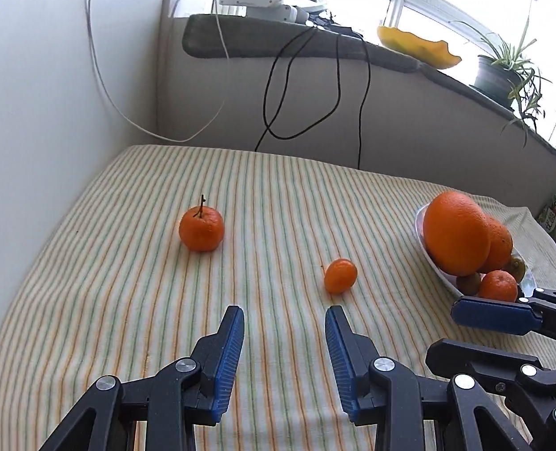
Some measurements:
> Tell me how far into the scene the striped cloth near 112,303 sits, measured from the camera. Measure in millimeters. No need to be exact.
161 mm or so.
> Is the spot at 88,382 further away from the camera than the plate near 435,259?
no
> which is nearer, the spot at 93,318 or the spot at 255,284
Going with the spot at 93,318.
